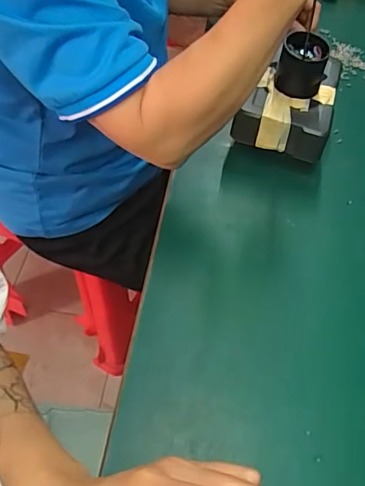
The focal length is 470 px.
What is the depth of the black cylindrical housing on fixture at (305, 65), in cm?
55.4
